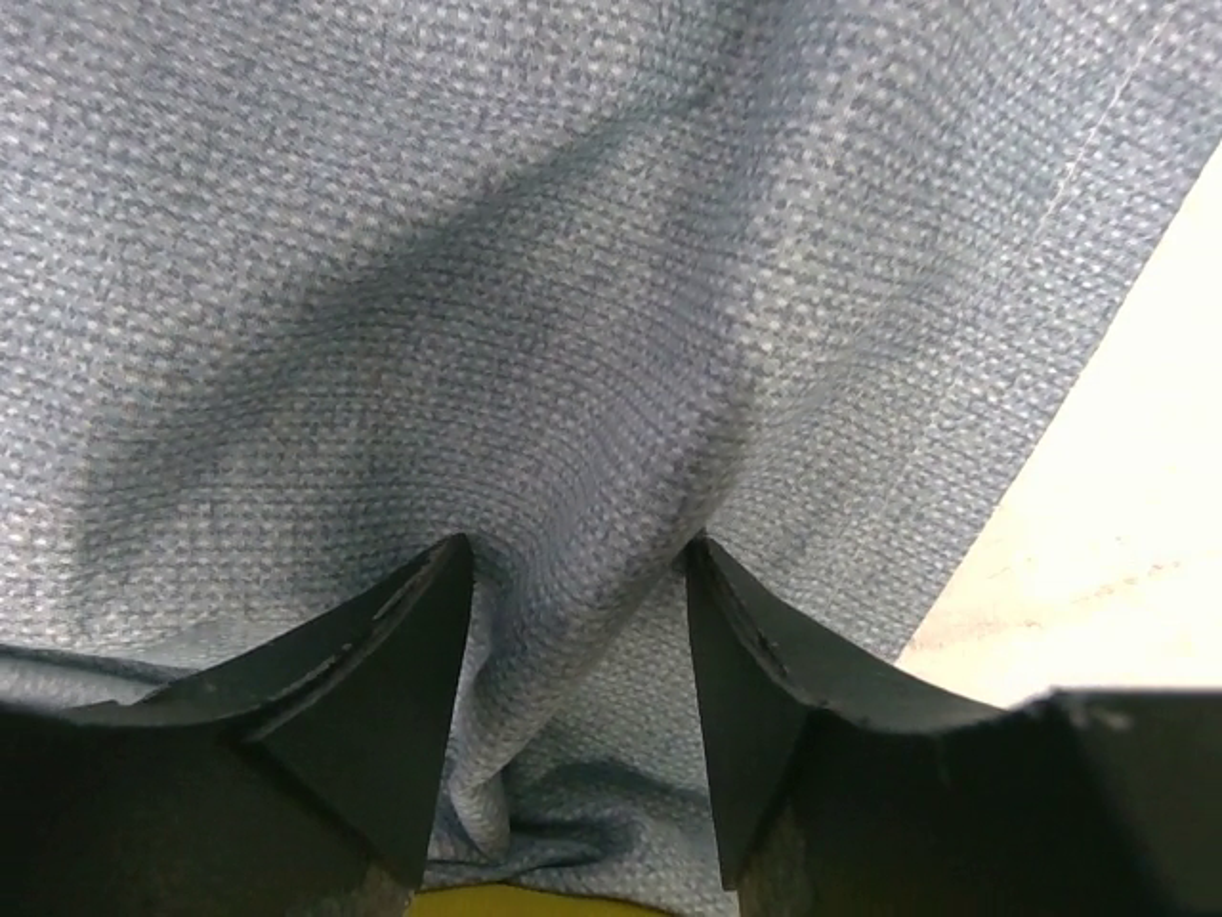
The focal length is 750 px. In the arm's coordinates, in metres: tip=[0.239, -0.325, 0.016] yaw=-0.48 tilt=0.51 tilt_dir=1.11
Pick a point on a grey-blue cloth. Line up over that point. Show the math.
Grey-blue cloth: at (569, 281)
Spot straight below the gripper: (581, 553)
Gap right in the picture: about -0.001 m
Gap up in the picture: about 0.055 m
Picture right, in the arm's axes = (cos(yaw), sin(yaw)) = (cos(-0.48), sin(-0.48)) = (0.887, -0.462)
Picture up, in the arm's axes = (-sin(yaw), cos(yaw)) = (0.462, 0.887)
Move = gap right * picture right + gap up * picture up = -0.001 * (0.887, -0.462) + 0.055 * (0.462, 0.887) = (0.025, 0.049) m
Target = tip + move = (0.239, -0.325) + (0.025, 0.049) = (0.264, -0.276) m
Distance to move = sqrt(0.025^2 + 0.049^2) = 0.055 m
Lined up already (within 0.02 m)? 0.055 >= 0.02, so no
